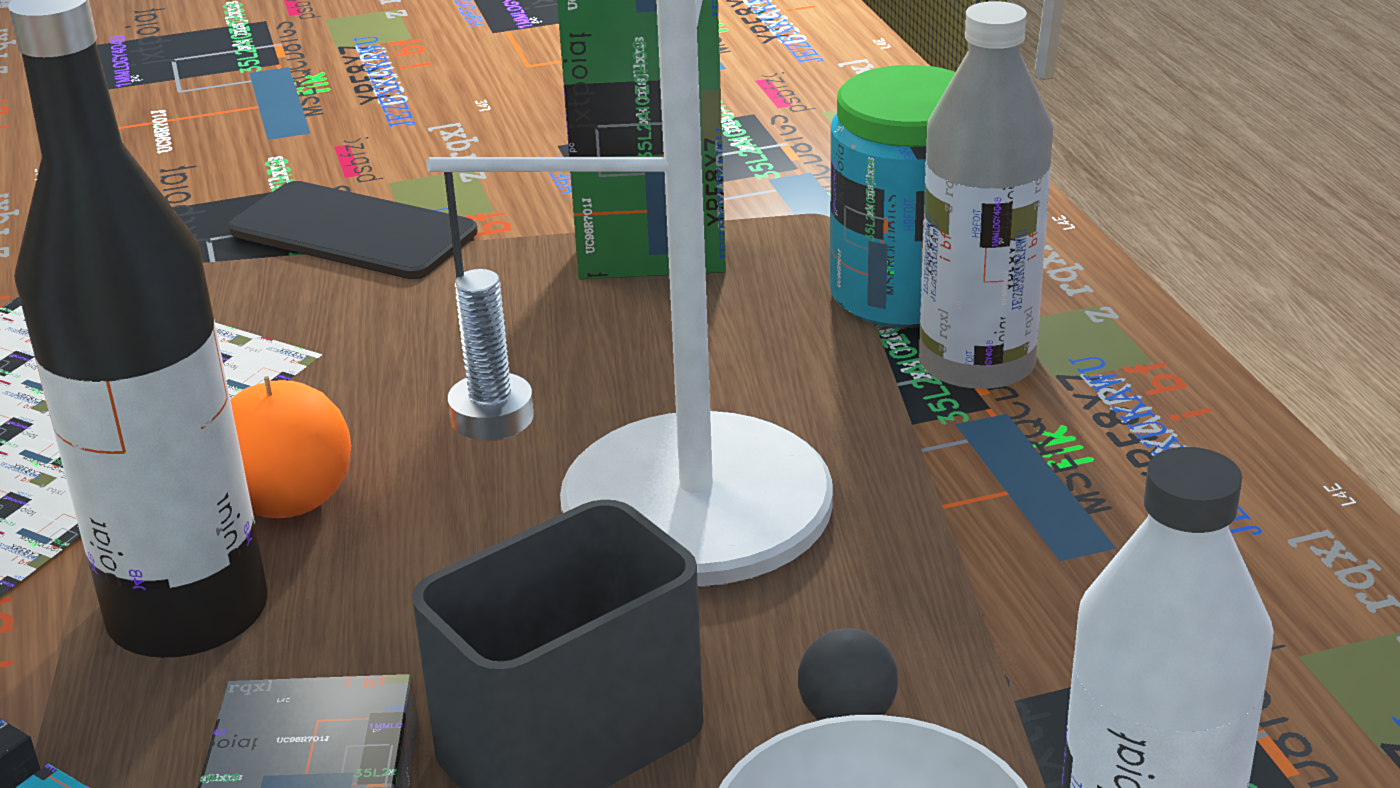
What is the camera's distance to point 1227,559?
627mm

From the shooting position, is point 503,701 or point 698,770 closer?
point 503,701

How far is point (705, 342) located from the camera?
2.966ft

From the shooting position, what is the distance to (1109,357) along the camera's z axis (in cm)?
106.8

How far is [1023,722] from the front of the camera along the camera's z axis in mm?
825

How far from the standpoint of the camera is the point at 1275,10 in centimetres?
333.3

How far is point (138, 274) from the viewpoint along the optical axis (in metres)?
0.779

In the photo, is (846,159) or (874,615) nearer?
(874,615)

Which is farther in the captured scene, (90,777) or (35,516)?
(35,516)

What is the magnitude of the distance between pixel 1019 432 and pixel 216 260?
51.6cm

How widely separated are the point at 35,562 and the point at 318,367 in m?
0.206

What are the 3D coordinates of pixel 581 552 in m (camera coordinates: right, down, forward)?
(-0.051, 0.068, 0.826)

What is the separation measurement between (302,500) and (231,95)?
1.848ft

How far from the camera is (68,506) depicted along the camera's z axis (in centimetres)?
97.8

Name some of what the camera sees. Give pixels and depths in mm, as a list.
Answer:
- ball (847,675): 796 mm
- bottle (1171,643): 628 mm

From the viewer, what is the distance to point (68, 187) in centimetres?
76.7

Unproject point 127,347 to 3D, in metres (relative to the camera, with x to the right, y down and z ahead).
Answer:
(-0.235, -0.019, 0.788)

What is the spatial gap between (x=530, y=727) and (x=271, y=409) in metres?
0.260
